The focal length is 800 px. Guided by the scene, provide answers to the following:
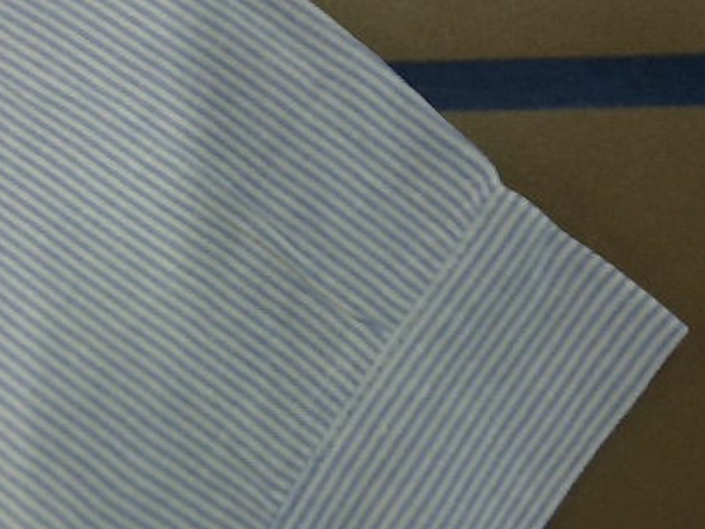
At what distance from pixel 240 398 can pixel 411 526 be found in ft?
0.131

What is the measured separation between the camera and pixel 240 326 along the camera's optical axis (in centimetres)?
15.6

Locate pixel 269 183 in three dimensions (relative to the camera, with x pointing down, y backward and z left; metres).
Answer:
(-0.016, -0.155, 0.016)

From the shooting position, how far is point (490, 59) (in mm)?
155

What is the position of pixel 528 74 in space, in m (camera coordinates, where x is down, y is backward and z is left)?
(-0.037, -0.154, -0.034)

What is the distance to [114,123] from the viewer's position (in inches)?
6.18

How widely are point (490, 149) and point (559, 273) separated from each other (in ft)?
0.089

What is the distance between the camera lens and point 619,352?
0.153 meters

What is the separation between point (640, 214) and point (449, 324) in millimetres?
42

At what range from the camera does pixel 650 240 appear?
0.506 ft

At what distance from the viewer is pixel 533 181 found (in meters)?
0.155

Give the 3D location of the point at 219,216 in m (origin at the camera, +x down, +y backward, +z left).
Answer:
(-0.009, -0.155, 0.026)

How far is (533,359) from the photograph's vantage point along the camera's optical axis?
153 mm

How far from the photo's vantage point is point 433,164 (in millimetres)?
154

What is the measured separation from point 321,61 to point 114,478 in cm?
9.1

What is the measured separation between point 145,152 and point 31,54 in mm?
32

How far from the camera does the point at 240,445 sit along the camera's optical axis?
0.511 ft

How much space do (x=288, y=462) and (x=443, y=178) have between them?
6.2cm
